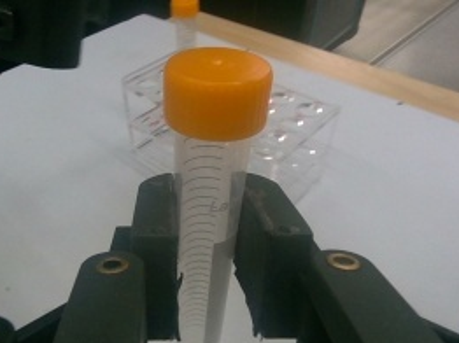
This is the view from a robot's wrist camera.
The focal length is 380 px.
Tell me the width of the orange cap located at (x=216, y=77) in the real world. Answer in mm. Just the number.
17
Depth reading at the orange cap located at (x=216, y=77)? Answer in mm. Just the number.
60
